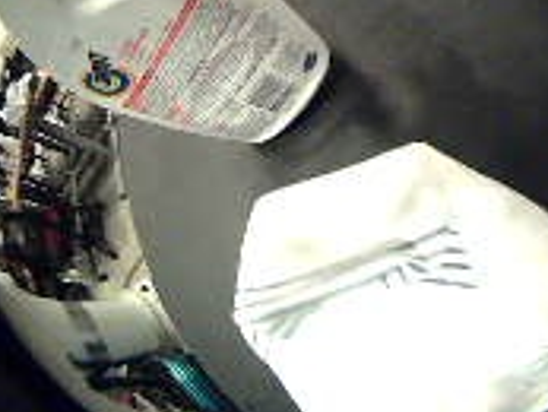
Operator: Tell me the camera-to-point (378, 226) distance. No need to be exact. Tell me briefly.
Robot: Somewhere near 0.15 m.
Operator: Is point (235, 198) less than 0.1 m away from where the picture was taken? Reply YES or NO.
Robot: NO.
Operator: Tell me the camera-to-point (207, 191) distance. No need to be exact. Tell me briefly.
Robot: 0.25 m from the camera.
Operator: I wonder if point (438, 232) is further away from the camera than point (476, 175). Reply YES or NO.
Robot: YES.
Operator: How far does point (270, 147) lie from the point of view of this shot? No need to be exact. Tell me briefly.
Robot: Estimated at 0.21 m.
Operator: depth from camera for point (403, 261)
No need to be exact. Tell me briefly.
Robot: It's about 0.14 m away.
